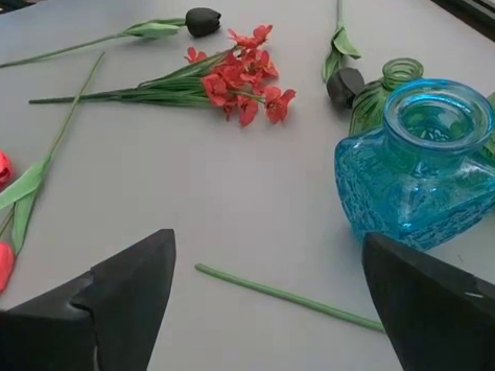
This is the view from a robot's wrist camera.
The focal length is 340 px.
In the photo, does the blue vase seen at (421, 184) appear to the left of the hand?
=> No.
Where do I need to move, side to side and up and down, to be pointing at the green vase seen at (402, 69) in cm? A rough figure will do.
=> Right by 10 centimetres, up by 5 centimetres.
Compared with the jaws, is the stem seen at (324, 308) on the left or the right?
=> Right.
what move, relative to the hand itself, reaches the red blossom seen at (277, 100)
[cm] A rough figure will do.
=> Right by 2 centimetres, up by 2 centimetres, forward by 24 centimetres.
